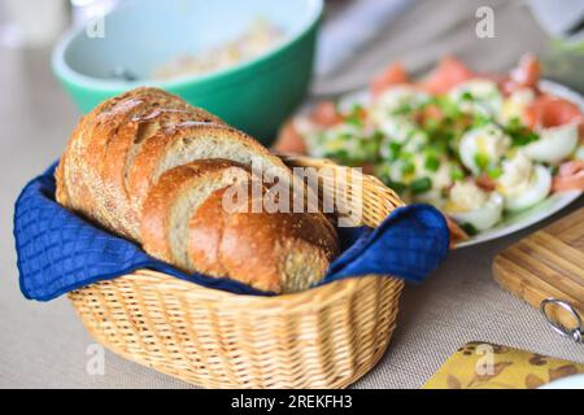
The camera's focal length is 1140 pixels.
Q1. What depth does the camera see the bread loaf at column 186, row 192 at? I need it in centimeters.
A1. 84.0

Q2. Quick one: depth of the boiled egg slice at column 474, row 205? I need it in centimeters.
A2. 100.9

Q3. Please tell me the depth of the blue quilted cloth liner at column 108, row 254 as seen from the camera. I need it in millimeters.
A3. 829

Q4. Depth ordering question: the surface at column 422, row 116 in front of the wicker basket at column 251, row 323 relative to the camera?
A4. no

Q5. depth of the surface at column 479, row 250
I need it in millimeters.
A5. 1013

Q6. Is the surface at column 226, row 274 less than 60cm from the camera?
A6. no

